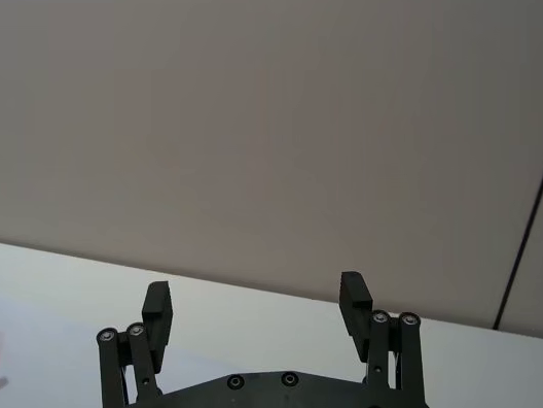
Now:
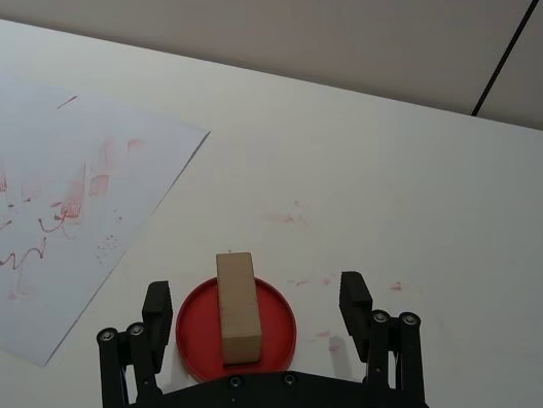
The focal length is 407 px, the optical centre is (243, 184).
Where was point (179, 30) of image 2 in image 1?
[213, 260]
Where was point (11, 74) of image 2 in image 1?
[60, 313]
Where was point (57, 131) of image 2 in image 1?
hidden
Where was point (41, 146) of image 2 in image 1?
[92, 399]
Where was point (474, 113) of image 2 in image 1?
[495, 327]
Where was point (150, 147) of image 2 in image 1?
hidden
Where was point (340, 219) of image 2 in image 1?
out of view
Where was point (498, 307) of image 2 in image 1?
out of view
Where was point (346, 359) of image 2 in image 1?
out of view
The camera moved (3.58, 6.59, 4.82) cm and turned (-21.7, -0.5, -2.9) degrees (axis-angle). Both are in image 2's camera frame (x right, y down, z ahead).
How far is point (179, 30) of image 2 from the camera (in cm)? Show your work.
Match in image 1: (213, 260)
Lens distortion: small
Without the rotation = (213, 260) rotated by (21.7, 0.5, 2.9) degrees = (217, 103)
Shift in y = 103 - 30 = 73 px
Pixels from centre = 103 - 184 = -81 px
Depth = (focal length · move down - pixels from centre · move ahead) / shift = (407 · 6.59 - (-81) · 4.82) / 73 = (2682.13 - (-390.42)) / 73 = 3072.55 / 73 = 42.1 cm
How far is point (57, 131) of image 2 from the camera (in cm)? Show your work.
Match in image 1: hidden, so can't triangulate
Depth ≈ 33.5 cm
